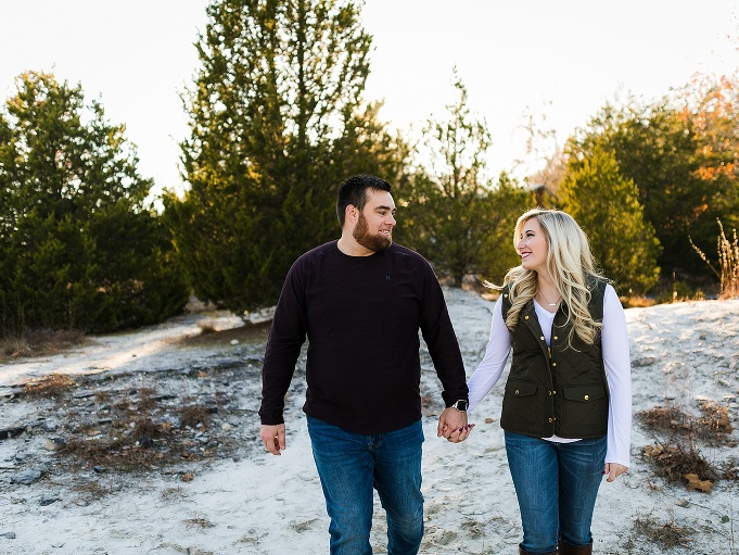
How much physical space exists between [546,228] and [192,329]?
1182 centimetres

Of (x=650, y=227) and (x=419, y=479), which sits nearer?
(x=419, y=479)

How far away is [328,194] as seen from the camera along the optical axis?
11.0 meters

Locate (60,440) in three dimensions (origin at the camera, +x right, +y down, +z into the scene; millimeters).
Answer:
(-2973, 1566, 5983)

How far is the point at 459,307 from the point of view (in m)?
11.8

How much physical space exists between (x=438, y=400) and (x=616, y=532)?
338 cm

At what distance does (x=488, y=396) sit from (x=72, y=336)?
8272 mm

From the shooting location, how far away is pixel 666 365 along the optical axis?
6998 mm

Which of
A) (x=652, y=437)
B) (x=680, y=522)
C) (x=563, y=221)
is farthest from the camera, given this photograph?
(x=652, y=437)

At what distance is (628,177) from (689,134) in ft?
8.18

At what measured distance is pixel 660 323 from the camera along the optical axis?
8159 millimetres

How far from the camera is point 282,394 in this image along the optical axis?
121 inches

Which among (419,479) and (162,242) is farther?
(162,242)

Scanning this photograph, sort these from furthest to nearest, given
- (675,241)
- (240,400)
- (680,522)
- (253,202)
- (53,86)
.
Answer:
1. (675,241)
2. (53,86)
3. (253,202)
4. (240,400)
5. (680,522)

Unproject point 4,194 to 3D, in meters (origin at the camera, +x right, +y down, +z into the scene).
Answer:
(-7.47, -1.69, 12.78)

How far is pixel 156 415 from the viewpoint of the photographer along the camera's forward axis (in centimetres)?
674

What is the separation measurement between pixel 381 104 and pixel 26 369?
7.68 metres

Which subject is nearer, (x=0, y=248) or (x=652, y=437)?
(x=652, y=437)

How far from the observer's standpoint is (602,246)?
1324 centimetres

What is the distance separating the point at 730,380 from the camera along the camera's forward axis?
6368 mm

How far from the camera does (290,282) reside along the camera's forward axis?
3.09 meters

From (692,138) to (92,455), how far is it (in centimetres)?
1892

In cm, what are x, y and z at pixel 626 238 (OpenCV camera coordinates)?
(556, -84, 1316)
